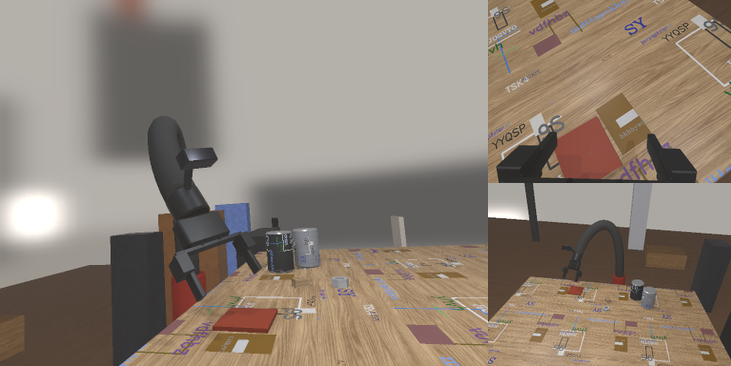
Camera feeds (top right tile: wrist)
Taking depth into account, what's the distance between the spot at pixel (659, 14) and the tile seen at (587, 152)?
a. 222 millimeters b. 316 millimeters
b.
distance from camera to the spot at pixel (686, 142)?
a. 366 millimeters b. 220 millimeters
b.
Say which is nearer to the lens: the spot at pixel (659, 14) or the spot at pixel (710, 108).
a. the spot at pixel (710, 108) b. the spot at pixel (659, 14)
a.
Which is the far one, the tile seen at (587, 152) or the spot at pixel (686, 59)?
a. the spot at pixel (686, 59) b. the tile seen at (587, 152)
a.
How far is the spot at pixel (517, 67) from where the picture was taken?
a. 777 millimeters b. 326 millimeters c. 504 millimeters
b.
